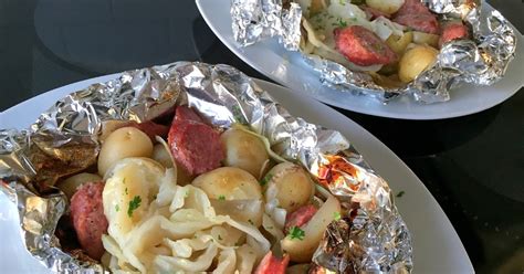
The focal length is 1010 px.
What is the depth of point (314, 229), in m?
0.56
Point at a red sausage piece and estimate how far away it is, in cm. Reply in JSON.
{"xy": [90, 218], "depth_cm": 54.4}
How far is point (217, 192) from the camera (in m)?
0.56
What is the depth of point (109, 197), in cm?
54.6
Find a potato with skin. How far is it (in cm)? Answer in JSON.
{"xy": [229, 185], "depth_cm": 56.6}
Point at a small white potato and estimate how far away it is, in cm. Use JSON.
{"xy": [129, 192], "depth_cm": 54.9}
